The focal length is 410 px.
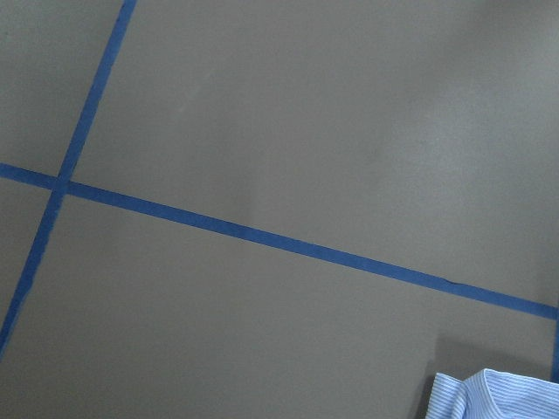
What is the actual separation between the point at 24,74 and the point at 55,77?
0.90 inches

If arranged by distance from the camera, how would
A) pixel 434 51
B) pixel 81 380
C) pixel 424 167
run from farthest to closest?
pixel 434 51
pixel 424 167
pixel 81 380

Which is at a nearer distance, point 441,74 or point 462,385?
point 462,385

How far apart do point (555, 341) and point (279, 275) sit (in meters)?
0.221

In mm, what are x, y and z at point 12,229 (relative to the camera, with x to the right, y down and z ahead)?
(-188, 12, 285)

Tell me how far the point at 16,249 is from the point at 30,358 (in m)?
0.075

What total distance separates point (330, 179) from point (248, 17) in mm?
151

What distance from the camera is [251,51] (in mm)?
330

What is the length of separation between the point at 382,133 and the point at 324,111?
0.164 feet

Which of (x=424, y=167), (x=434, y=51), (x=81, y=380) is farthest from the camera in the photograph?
(x=434, y=51)

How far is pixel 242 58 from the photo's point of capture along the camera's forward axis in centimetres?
32.8

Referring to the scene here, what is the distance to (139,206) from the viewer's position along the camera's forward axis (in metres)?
0.298

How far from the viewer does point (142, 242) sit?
294 millimetres

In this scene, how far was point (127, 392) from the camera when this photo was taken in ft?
0.902

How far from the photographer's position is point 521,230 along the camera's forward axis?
0.326 m

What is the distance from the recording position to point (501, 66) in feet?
1.161

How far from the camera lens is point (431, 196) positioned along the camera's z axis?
323 millimetres

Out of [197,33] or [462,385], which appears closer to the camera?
[462,385]

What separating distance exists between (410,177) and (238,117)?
0.472ft

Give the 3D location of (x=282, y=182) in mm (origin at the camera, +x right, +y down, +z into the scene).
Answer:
(2, -22, 312)

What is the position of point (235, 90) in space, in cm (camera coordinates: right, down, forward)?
(-3.5, -9.7, 32.2)

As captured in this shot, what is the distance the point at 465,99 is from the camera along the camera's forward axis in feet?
1.127

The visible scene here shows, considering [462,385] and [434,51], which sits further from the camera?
[434,51]
